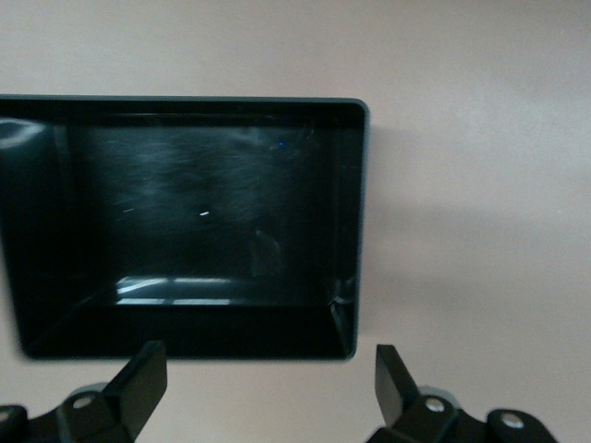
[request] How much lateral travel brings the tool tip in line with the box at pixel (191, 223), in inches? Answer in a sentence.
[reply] Lining my fingers up with the box at pixel (191, 223) takes a sideways move of 4.3 in left.
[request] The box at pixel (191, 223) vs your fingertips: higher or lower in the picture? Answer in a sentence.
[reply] In the picture, the box at pixel (191, 223) appears higher than the fingertips.
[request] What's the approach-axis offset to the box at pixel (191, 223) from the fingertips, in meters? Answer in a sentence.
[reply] Only counting the approach direction, the box at pixel (191, 223) is forward of the fingertip plane by 0.253 m.
